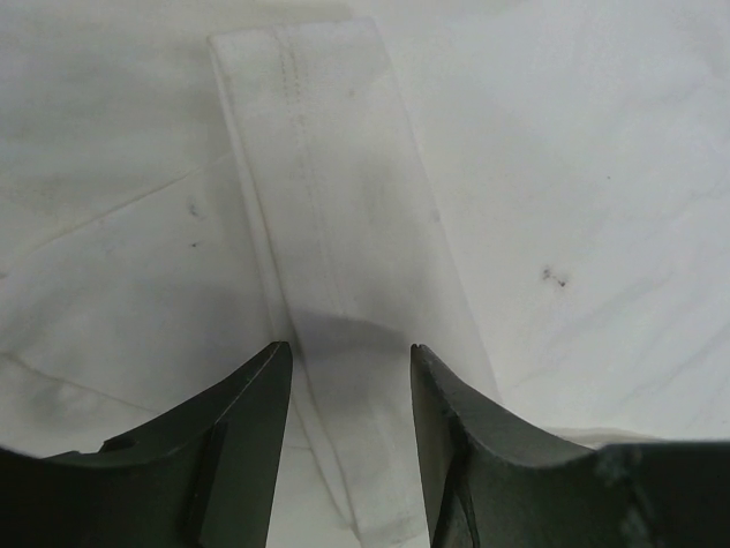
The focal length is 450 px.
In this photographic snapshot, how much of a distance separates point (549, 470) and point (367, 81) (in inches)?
4.78

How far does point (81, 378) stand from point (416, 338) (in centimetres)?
11.0

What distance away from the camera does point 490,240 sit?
0.176 metres

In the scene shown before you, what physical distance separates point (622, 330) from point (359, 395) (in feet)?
0.460

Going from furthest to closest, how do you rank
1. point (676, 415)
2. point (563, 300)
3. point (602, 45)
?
1. point (676, 415)
2. point (563, 300)
3. point (602, 45)

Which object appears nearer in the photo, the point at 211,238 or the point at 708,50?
the point at 211,238

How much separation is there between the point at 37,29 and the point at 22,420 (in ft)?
0.360

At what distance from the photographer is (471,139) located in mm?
162

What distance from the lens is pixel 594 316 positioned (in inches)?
8.13

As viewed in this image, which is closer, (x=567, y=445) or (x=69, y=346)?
(x=567, y=445)

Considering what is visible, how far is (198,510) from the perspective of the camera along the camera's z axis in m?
0.068

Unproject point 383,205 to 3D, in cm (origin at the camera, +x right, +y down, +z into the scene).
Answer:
(0.6, -2.2, 14.7)

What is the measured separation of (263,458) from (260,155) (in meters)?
0.081

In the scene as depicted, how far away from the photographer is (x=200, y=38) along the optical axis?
0.414 feet

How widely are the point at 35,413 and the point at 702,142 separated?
0.283m

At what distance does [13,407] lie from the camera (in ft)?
0.440

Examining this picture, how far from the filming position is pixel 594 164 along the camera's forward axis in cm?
18.4

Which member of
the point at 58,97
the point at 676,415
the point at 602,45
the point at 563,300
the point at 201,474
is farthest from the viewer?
the point at 676,415

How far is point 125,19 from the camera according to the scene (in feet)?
0.392

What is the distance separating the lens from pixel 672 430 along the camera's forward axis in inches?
9.94

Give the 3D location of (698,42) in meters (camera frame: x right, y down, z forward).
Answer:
(0.141, -0.098, 0.186)

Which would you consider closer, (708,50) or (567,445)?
(567,445)

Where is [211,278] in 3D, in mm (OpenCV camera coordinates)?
(-49, 1, 144)
